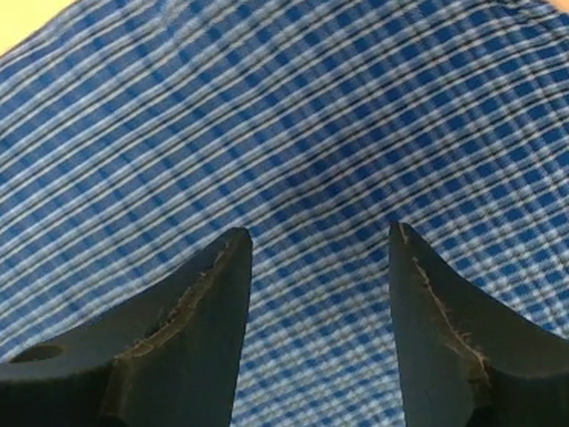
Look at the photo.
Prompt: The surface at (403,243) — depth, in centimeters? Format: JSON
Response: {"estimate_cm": 12.6}

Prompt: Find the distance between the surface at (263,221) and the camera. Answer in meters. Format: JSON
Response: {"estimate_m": 0.165}

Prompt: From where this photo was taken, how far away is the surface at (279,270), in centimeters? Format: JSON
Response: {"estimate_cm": 17.0}

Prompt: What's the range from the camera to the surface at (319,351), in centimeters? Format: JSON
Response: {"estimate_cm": 17.9}

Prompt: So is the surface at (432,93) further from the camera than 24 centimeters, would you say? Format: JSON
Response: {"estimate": false}

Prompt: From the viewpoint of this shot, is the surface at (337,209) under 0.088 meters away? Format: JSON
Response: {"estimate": false}

